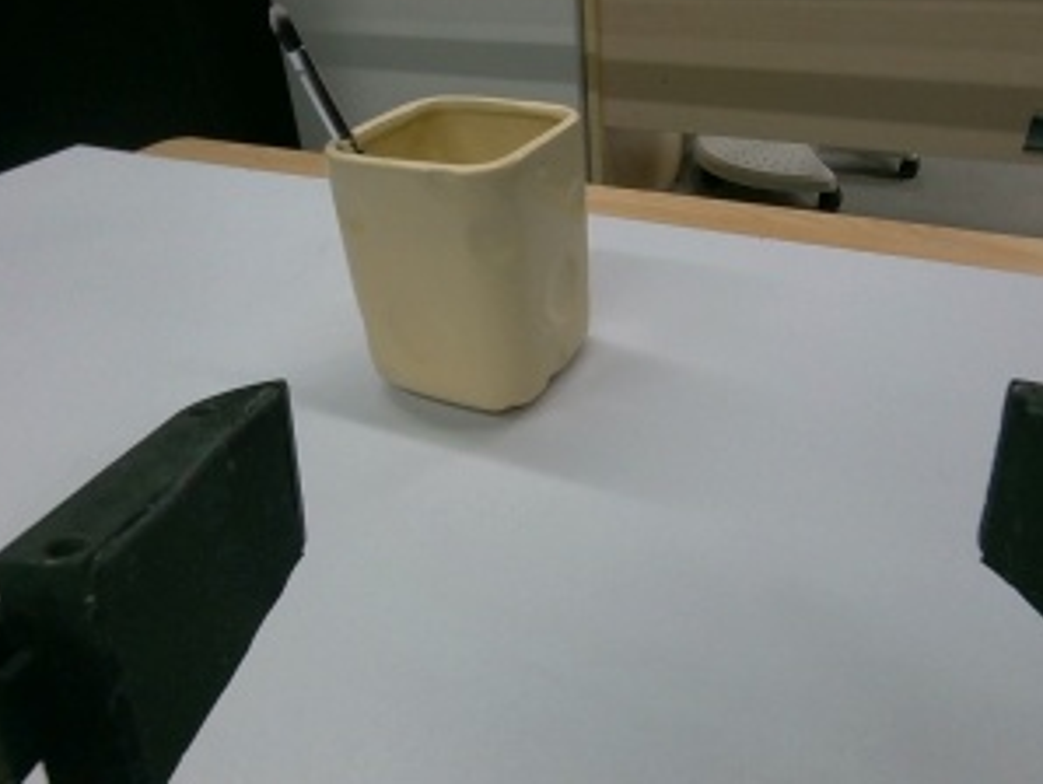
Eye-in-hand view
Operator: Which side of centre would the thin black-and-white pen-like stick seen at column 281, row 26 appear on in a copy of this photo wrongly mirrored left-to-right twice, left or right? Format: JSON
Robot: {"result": "left"}
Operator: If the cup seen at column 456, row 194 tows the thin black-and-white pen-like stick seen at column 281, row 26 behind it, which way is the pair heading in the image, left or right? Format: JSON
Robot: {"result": "right"}
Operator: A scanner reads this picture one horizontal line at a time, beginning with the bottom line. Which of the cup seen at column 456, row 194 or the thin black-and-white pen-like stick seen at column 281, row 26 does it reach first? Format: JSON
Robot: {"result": "the cup"}
